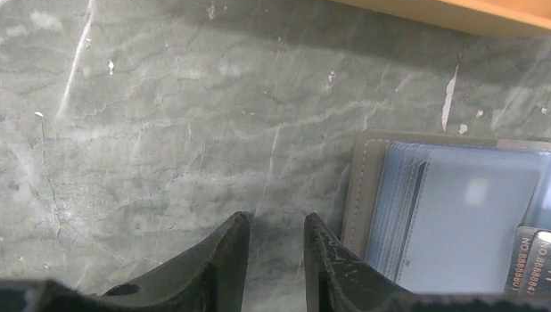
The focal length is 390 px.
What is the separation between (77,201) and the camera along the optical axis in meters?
0.143

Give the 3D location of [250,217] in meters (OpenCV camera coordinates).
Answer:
(-0.010, 0.025, 0.152)

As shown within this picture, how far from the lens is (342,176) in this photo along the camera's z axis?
152 millimetres

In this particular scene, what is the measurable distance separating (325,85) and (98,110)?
0.081 metres

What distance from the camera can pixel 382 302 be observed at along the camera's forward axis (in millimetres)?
67

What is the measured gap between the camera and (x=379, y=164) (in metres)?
0.152

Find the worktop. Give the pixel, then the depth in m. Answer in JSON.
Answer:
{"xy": [136, 119], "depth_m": 0.138}

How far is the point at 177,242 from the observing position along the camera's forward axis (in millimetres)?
151

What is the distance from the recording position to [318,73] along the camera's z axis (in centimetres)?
14.1

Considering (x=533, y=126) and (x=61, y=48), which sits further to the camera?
(x=533, y=126)

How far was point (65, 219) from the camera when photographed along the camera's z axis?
0.144 m

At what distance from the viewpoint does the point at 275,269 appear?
159 mm

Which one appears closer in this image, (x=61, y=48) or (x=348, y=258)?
(x=348, y=258)

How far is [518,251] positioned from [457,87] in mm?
72

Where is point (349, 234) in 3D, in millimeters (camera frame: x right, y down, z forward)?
(30, 32, 156)

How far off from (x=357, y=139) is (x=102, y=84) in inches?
3.68

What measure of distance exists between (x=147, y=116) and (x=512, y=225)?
147 mm
